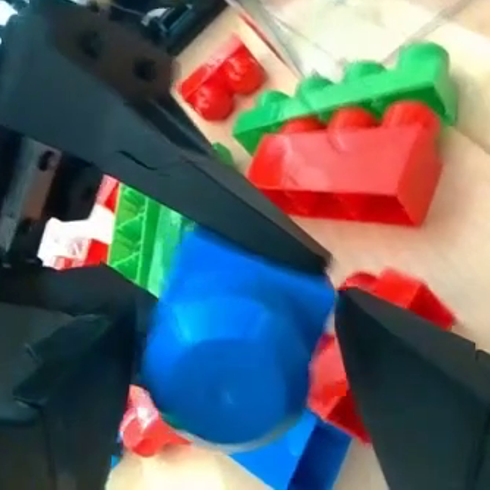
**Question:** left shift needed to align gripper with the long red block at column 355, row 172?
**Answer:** No

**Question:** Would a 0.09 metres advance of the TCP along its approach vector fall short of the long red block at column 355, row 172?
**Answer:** Yes

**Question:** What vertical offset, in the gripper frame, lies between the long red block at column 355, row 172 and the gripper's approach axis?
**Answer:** Target offset 0.004 metres up.

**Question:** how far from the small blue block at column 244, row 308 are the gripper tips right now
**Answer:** Roughly 0.031 metres.

